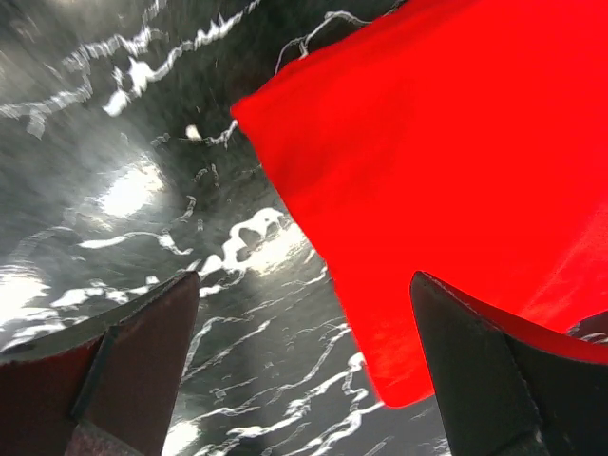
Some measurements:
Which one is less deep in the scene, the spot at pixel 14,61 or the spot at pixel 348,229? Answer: The spot at pixel 14,61.
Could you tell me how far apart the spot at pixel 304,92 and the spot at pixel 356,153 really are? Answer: 38 mm.
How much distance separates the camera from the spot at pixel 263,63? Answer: 161 mm.
